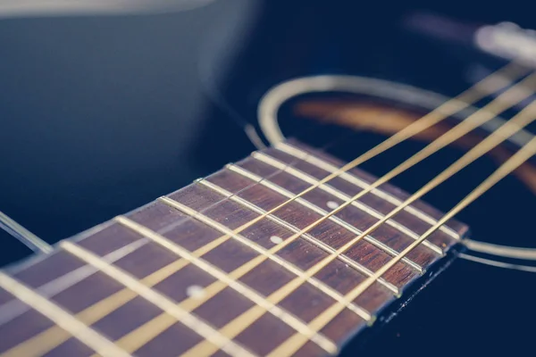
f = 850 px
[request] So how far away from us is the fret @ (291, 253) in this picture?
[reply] around 7.4 in
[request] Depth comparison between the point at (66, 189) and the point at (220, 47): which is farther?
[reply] the point at (220, 47)
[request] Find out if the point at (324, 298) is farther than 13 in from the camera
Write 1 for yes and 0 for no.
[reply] 0
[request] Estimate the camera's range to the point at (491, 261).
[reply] around 8.4 in
